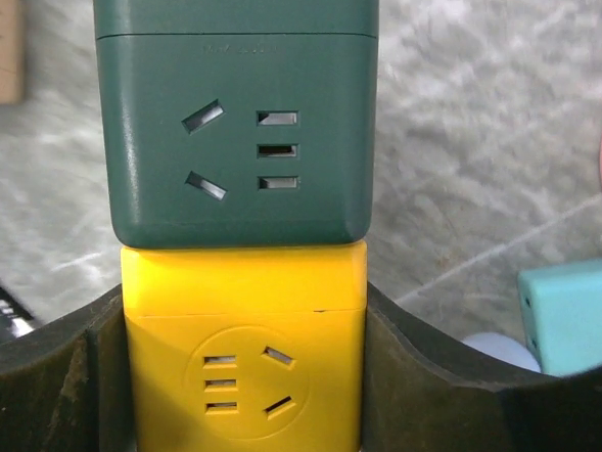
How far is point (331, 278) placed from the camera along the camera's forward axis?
0.101 m

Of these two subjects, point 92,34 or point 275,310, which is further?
point 92,34

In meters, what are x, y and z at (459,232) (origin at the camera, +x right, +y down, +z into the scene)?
(0.070, 0.003, 0.203)

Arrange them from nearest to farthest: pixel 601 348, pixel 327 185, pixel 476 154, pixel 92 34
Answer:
pixel 327 185 < pixel 601 348 < pixel 476 154 < pixel 92 34

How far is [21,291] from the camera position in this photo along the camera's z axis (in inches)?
9.99

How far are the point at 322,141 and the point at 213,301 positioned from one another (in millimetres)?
43

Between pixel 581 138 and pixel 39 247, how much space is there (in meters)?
0.278

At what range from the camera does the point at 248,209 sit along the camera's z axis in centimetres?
9.1

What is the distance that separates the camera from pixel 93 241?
24.0 cm

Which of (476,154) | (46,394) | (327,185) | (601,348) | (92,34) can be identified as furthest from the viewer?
(92,34)

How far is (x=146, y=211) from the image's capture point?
89mm

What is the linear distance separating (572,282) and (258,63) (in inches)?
5.97

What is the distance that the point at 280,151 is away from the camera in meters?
0.091

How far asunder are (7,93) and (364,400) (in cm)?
23.3

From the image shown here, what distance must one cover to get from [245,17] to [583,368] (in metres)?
0.177

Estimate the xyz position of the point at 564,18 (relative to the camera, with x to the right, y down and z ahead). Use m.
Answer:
(0.106, -0.084, 0.185)

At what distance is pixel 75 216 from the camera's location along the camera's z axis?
0.240m

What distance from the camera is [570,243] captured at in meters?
0.196

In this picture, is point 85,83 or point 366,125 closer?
point 366,125

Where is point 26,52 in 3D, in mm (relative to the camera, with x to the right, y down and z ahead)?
(-152, -96, 232)

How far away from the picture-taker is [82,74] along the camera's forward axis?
0.746ft

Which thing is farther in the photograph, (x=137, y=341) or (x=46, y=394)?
(x=137, y=341)

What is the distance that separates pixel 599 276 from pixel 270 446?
140 millimetres
